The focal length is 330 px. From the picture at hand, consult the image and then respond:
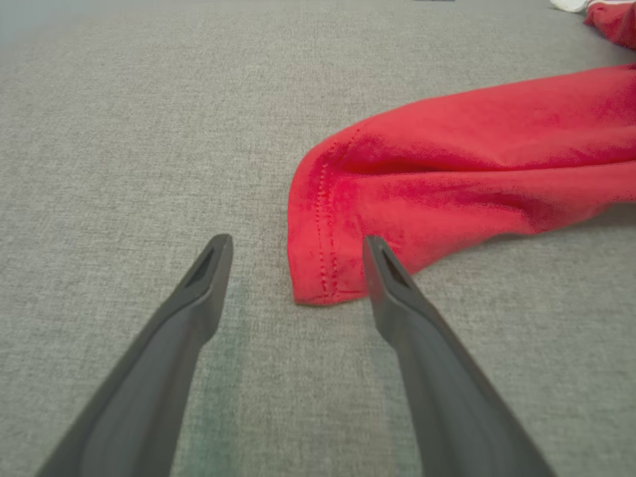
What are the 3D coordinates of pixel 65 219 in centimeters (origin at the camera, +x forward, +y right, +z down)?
(13.2, -11.1, -0.8)

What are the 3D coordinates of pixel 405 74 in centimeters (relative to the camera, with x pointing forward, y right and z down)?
(20.1, 5.5, -10.2)

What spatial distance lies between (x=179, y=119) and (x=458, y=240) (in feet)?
0.502

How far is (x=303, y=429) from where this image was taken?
0.097 m

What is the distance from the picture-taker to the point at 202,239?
0.422 ft

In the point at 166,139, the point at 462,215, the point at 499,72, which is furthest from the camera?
the point at 499,72

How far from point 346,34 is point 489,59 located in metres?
0.101

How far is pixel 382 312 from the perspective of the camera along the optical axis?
86 mm

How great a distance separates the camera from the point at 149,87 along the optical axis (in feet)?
0.627

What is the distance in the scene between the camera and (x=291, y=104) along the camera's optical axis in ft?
0.592

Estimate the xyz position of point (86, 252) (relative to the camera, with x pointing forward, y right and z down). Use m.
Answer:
(0.123, -0.094, 0.006)

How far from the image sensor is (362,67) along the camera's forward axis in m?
0.205

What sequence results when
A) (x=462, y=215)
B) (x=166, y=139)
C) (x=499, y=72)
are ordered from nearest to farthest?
(x=462, y=215), (x=166, y=139), (x=499, y=72)

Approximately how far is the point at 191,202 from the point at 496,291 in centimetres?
12.6

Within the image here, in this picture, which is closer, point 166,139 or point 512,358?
point 512,358

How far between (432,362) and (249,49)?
0.234 meters

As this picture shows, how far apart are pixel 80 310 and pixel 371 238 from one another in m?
0.107

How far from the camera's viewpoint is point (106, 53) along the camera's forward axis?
226mm

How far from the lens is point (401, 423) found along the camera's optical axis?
10.0 cm

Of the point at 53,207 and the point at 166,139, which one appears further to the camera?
the point at 166,139

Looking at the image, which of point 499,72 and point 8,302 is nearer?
point 8,302

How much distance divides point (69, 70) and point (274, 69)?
153 millimetres

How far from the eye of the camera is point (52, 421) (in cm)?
9.3
